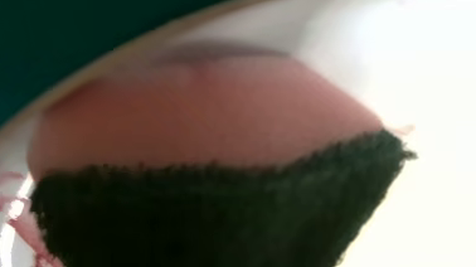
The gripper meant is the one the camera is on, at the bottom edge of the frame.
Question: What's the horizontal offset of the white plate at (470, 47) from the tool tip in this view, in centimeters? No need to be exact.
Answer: 5 centimeters to the right or so.

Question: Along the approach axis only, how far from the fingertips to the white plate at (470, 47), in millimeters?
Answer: That'd be 11 millimeters.

